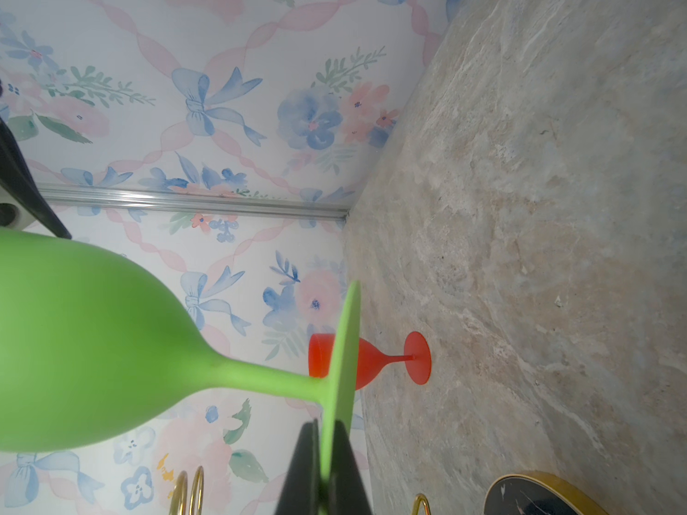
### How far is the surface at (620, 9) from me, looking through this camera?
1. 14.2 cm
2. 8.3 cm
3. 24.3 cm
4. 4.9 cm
3. 24.3 cm

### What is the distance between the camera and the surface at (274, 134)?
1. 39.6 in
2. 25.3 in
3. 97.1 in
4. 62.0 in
2. 25.3 in

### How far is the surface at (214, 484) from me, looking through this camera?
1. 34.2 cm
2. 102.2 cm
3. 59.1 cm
3. 59.1 cm

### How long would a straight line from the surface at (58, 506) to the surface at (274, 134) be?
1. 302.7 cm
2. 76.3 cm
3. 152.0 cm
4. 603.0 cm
2. 76.3 cm

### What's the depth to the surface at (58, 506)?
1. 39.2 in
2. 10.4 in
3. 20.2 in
3. 20.2 in

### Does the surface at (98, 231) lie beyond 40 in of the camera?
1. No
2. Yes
1. No

